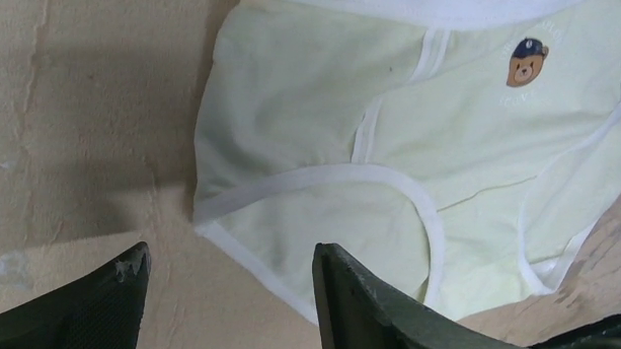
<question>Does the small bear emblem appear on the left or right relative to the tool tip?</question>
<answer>Right.</answer>
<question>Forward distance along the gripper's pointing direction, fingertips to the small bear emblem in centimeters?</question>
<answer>8.8 centimeters.</answer>
